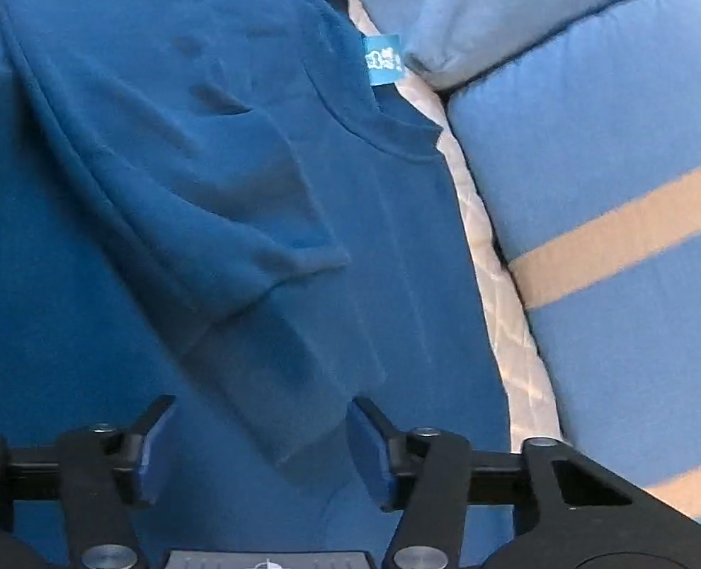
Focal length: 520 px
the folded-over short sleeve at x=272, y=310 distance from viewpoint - 20.8 centimeters
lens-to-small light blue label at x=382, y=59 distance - 38.0 centimeters
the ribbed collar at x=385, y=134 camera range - 35.5 centimeters
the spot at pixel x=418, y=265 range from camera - 32.9 centimeters
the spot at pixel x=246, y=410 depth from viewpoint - 19.5 centimeters
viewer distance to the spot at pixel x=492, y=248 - 43.7 centimeters
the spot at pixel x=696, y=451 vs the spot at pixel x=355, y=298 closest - the spot at pixel x=355, y=298
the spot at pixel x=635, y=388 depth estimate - 37.2 centimeters
